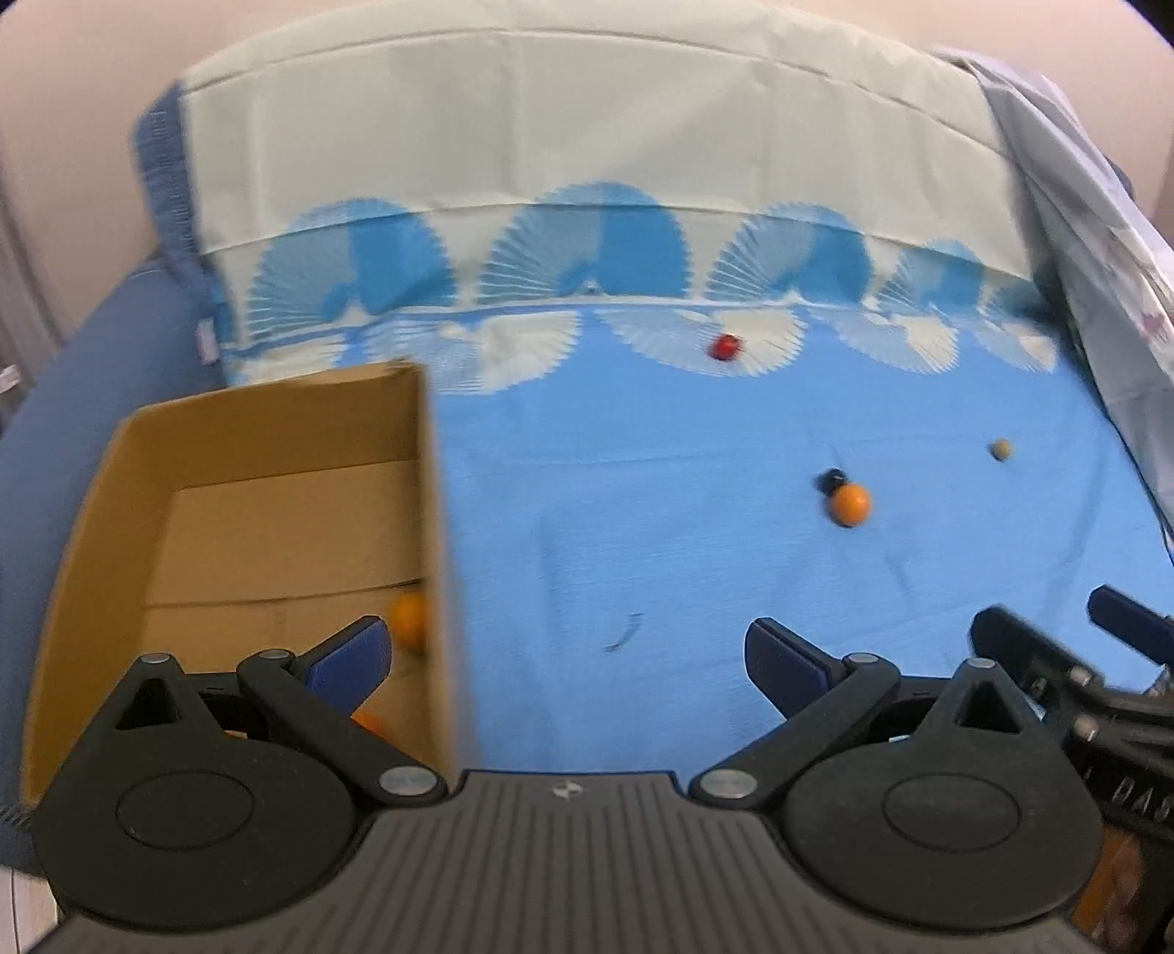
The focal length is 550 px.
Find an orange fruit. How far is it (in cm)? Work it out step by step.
Pixel: (409, 621)
Opposite edges: (408, 591), (408, 652)
Size in the image = 652 - 591 = 61 px
Actual size: about 4.1 cm
Depth = focal length * actual size / size in the image = 550 * 4.1 / 61 = 37.0 cm
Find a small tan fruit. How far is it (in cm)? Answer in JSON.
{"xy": [1000, 450], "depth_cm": 52.1}
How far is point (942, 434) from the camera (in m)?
0.549
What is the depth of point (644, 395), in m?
0.572
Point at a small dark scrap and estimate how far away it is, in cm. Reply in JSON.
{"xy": [627, 633], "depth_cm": 40.0}
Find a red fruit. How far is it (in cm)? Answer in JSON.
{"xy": [727, 347], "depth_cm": 60.4}
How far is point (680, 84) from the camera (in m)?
0.508
